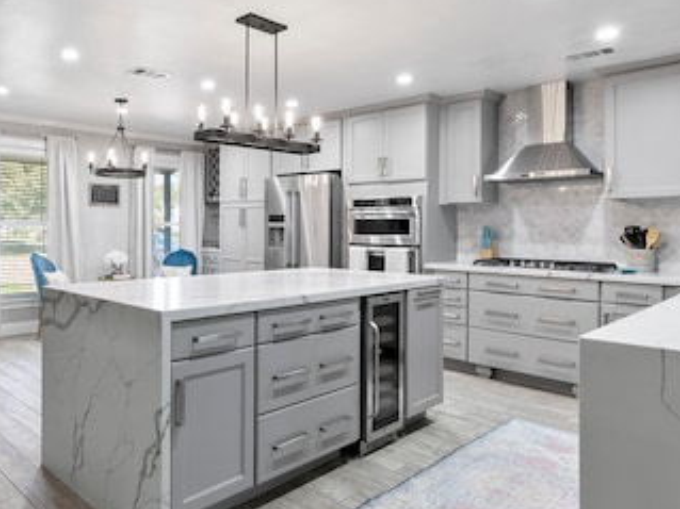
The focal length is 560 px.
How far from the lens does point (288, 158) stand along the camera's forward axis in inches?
249

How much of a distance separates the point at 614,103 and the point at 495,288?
5.57ft

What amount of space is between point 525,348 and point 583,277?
694 millimetres

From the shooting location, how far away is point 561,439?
12.3ft

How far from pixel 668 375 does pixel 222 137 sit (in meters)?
2.21

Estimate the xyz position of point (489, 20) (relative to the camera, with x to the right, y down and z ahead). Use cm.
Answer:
(85, -142, 356)

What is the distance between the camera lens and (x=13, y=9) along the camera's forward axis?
2810mm

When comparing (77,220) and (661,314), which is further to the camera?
(77,220)

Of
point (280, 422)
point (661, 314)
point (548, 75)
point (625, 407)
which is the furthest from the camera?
point (548, 75)

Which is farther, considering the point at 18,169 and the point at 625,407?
the point at 18,169

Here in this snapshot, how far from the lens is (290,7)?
310 centimetres

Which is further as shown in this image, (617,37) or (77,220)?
(77,220)

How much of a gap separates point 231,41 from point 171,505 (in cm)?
281

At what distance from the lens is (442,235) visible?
5656 mm

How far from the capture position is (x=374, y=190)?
5.76m

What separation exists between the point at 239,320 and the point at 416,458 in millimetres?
1470

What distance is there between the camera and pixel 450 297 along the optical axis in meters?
5.26

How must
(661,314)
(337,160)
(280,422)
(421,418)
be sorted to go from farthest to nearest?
(337,160) → (421,418) → (280,422) → (661,314)

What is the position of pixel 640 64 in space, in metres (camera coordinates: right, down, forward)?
(2.15, -1.44, 4.70)

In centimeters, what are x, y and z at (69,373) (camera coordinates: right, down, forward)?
(-129, 57, 249)

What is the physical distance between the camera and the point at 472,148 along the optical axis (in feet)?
17.8

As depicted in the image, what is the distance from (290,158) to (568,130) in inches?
105

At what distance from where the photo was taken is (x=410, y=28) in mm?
3611
